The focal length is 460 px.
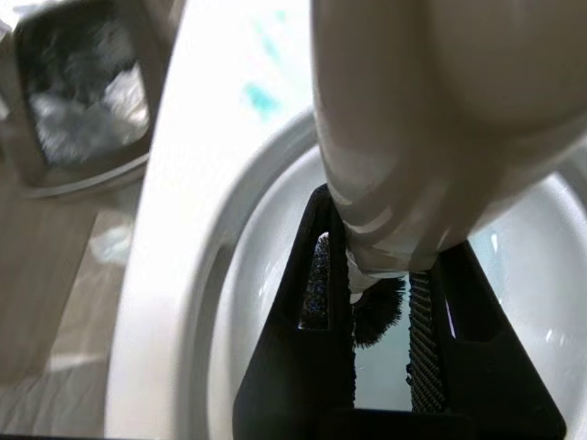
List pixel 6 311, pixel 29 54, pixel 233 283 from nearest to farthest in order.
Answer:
pixel 233 283
pixel 29 54
pixel 6 311

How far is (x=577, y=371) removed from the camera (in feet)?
1.012

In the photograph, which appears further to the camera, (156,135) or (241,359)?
(241,359)

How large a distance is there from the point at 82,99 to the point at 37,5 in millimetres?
103

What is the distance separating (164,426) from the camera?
0.919 ft

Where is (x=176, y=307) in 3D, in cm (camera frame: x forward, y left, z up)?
(28.7, 7.1, -5.4)

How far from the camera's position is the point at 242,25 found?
0.300 meters

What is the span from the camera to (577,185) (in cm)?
29.7

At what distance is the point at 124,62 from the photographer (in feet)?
1.919

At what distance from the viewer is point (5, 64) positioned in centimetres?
45.4

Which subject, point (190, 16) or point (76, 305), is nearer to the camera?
point (190, 16)

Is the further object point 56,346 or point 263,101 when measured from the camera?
point 56,346

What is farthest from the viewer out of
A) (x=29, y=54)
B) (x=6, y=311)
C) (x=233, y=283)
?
(x=6, y=311)

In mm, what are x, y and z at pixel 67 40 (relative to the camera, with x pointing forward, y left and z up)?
(524, 249, 199)

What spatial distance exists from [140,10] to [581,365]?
49.8cm

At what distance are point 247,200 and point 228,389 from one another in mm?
143

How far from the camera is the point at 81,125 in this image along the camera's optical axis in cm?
50.8

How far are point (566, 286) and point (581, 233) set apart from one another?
4.4 cm

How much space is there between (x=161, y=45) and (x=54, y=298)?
0.470 m

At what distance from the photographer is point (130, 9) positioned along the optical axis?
18.35 inches

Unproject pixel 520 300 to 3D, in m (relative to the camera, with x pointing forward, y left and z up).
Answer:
(0.364, -0.189, -0.067)

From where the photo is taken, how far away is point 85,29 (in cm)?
52.2

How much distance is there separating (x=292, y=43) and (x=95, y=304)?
2.021 ft
